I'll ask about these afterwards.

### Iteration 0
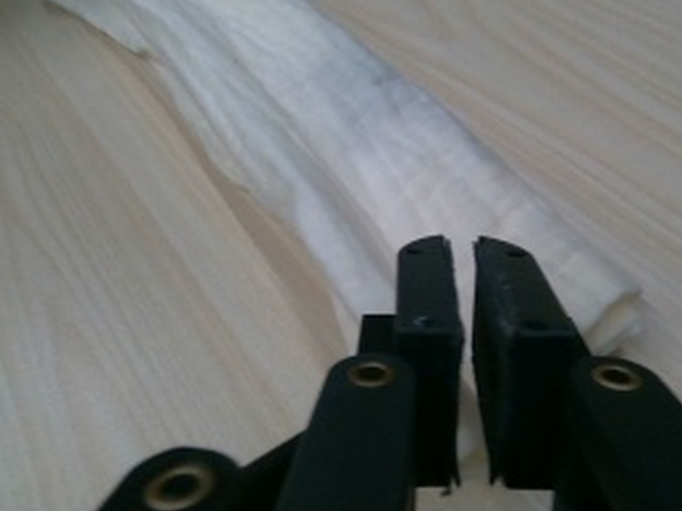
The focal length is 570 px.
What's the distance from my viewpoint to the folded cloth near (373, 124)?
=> Roughly 193 mm.
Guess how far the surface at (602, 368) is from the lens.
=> Roughly 67 mm.

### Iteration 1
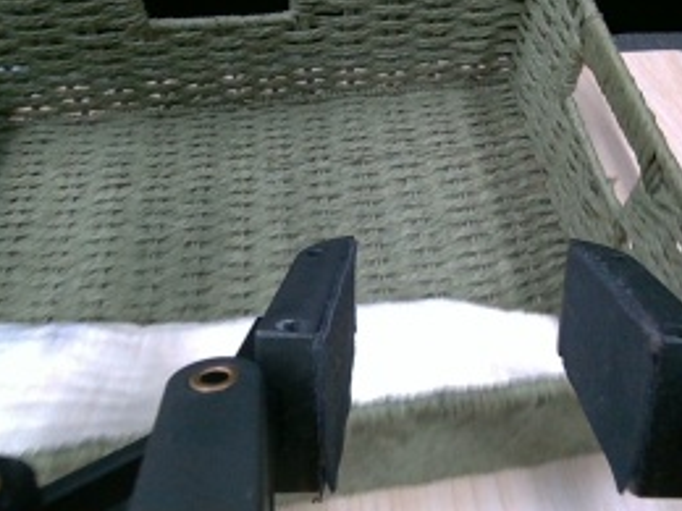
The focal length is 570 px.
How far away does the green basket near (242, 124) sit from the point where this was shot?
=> Roughly 382 mm.
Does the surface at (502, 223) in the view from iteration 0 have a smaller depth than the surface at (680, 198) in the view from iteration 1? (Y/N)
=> Y.
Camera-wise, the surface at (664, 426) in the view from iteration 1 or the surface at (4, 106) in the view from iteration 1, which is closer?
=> The surface at (664, 426) in the view from iteration 1.
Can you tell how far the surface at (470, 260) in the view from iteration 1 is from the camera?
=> Roughly 318 mm.
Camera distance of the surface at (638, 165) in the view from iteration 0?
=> Roughly 172 mm.
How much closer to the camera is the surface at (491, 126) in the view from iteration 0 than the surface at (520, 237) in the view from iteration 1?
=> 133 mm.
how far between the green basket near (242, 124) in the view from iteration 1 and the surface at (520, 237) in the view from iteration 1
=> Roughly 194 mm.
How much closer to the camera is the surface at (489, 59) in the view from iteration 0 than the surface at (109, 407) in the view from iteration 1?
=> 40 mm.
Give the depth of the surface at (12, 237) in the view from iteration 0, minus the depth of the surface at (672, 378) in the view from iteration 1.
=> 138 mm.
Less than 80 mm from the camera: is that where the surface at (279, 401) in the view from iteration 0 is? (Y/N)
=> N.
